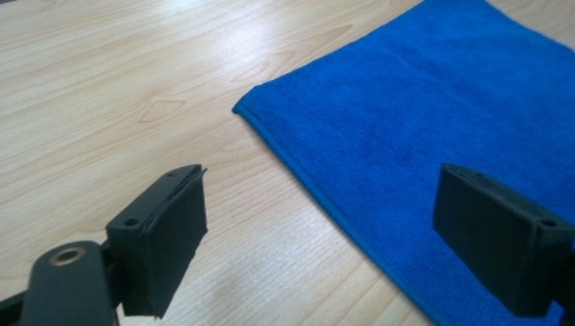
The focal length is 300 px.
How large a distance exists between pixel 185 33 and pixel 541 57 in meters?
0.317

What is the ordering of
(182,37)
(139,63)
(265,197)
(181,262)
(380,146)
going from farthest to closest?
(182,37), (139,63), (380,146), (265,197), (181,262)

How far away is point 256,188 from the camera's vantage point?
0.557ft

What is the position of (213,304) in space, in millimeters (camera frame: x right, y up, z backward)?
(-34, -65, -135)

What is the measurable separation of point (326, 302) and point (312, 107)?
4.87 inches

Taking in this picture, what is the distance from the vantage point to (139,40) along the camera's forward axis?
235 millimetres

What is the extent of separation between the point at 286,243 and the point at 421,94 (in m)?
0.156

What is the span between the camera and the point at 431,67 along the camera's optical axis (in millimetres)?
244

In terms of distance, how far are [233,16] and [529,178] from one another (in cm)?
26.0

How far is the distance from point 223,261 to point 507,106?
0.775 feet

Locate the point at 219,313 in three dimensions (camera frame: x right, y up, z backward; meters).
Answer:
(-0.031, -0.068, -0.133)

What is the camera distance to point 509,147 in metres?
0.201

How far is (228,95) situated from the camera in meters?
0.209

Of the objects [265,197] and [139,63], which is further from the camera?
[139,63]

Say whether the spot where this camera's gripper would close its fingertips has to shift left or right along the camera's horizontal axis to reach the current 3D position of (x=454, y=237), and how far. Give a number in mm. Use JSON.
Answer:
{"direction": "right", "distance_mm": 41}

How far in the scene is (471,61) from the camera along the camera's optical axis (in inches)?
9.93

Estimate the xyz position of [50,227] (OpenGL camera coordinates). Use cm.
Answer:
(-12.0, -3.3, -14.8)

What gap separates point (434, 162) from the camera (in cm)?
18.7

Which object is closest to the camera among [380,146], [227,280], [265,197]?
[227,280]

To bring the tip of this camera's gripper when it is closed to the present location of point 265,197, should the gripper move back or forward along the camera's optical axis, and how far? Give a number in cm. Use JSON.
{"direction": "forward", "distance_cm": 5.3}

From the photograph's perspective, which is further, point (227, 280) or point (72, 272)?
point (227, 280)

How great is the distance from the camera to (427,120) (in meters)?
0.209

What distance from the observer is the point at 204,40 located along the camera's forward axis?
9.53 inches

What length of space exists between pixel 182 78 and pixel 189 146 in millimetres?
63

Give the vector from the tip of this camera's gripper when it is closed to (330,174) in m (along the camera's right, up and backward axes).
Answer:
(0.016, 0.001, -0.063)

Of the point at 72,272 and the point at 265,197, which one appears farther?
the point at 265,197

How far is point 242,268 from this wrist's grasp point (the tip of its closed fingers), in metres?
0.063
